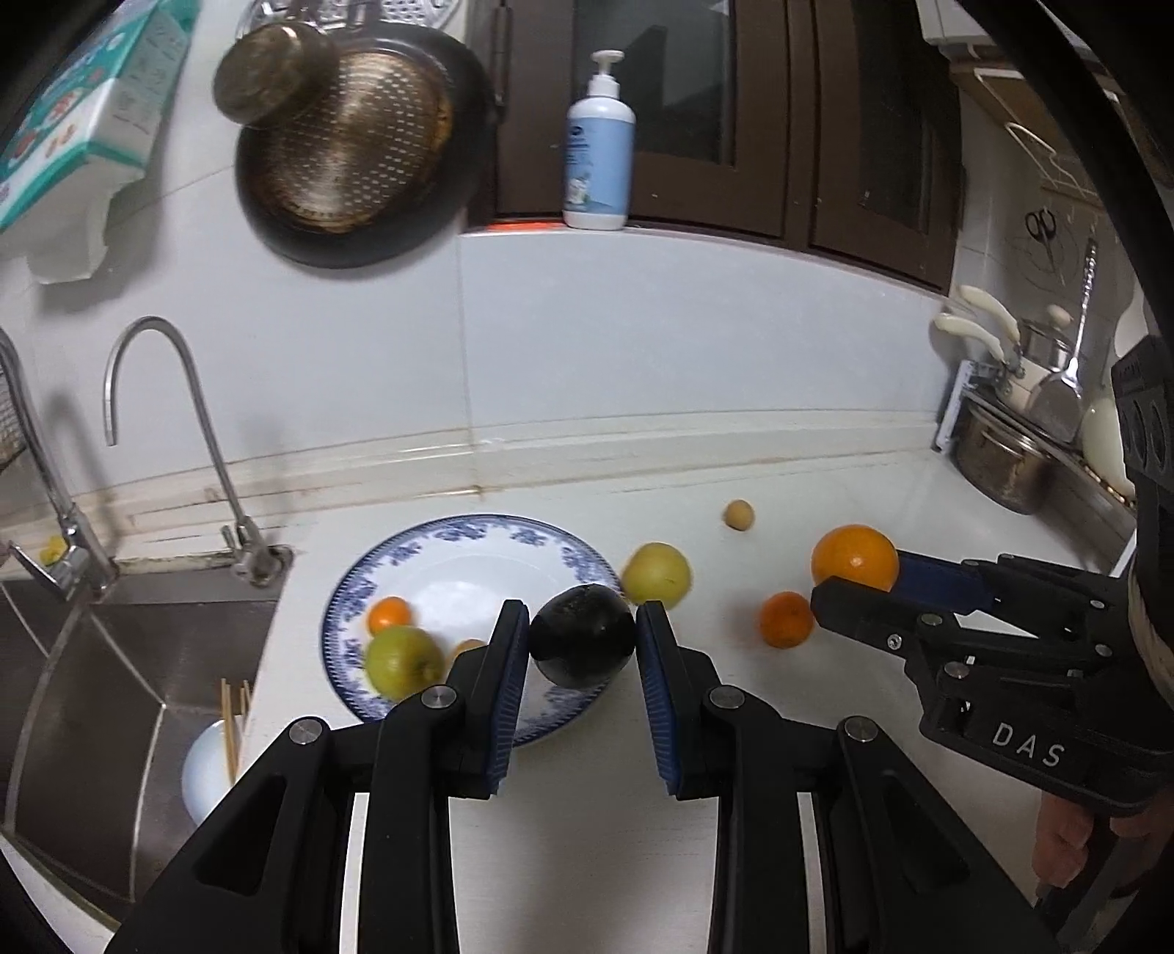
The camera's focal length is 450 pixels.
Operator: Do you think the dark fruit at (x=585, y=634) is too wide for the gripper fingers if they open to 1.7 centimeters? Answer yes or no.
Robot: Yes
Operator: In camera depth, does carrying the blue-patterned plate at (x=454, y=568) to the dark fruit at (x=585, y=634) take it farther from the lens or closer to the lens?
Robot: Closer
